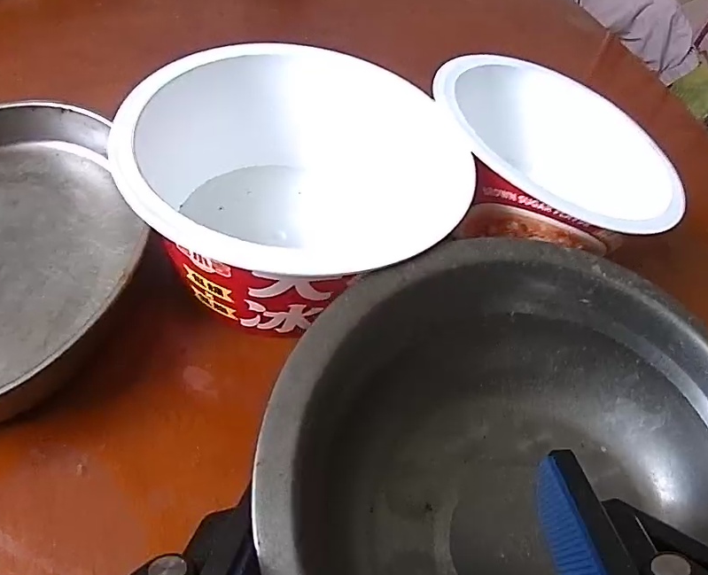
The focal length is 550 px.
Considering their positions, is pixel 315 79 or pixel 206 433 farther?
pixel 315 79

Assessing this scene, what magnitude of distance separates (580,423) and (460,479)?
0.044 meters

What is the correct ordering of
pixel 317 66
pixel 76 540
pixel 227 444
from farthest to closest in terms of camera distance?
pixel 317 66, pixel 227 444, pixel 76 540

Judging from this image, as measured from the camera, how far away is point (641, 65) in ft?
1.429

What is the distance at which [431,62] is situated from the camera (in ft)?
1.049

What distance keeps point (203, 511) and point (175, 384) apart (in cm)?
4.0

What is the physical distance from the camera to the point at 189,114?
170 millimetres

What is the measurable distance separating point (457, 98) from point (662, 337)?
0.115m

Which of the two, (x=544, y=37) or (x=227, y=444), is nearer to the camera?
(x=227, y=444)

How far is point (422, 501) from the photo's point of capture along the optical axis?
0.429 feet

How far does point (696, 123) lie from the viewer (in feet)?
1.259

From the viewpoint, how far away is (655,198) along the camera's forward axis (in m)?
0.191

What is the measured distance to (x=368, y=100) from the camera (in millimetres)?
187

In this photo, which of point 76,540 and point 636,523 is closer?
point 636,523

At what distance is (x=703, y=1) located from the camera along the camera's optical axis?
4.656 ft

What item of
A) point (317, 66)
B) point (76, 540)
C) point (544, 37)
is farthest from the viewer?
point (544, 37)

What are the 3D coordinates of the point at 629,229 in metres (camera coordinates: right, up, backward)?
(0.089, 0.020, -0.160)

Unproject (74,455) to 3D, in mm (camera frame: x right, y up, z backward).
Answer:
(-80, -46, -135)

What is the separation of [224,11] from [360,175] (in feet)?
0.645

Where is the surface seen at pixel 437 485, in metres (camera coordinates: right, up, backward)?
(0.021, -0.052, -0.134)

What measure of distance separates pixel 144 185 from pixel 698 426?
172 mm

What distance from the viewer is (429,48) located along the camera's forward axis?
13.13 inches

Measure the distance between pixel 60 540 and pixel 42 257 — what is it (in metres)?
0.097
